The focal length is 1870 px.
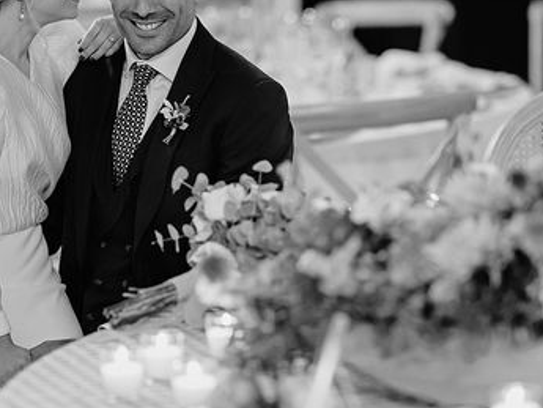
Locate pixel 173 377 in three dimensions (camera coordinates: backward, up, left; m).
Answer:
(-2.19, -0.20, 0.11)

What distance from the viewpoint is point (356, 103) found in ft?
13.5

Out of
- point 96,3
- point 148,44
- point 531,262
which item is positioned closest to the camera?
point 531,262

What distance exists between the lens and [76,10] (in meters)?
2.98

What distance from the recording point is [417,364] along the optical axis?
2049mm

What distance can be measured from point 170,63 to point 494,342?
108 centimetres

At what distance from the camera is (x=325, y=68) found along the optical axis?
5.04 meters

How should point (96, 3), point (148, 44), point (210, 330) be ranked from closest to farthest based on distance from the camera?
point (210, 330), point (148, 44), point (96, 3)

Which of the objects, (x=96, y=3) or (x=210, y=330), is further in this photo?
(x=96, y=3)

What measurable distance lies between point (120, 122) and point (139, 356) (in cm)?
76

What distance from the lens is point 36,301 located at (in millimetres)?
2926

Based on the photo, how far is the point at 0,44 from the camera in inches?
116

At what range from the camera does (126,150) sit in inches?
116

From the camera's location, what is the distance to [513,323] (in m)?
1.99

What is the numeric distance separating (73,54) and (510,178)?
4.43 feet

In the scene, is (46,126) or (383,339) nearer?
(383,339)

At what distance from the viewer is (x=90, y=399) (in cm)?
219

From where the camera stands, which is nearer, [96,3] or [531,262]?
[531,262]

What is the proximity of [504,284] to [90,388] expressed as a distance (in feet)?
1.78

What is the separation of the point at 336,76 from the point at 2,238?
218cm

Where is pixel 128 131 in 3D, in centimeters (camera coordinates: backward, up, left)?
(-296, 11, 23)

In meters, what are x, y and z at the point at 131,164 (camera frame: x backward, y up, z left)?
(-2.91, 0.06, 0.22)

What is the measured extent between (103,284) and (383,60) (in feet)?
8.73
